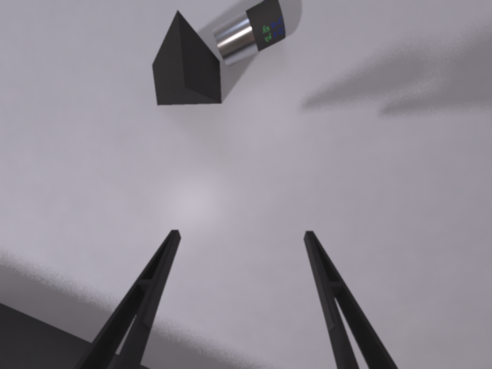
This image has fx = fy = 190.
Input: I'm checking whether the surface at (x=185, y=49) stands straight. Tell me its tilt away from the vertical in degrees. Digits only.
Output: 0
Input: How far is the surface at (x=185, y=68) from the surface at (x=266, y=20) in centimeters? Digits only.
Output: 9.2
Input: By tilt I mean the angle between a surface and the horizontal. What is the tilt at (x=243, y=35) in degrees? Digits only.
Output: 20
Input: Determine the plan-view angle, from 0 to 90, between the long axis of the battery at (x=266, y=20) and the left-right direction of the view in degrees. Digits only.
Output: 21
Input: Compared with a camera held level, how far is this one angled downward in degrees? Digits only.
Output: 72
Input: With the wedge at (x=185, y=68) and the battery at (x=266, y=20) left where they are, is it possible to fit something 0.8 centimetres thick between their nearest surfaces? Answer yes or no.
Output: No.
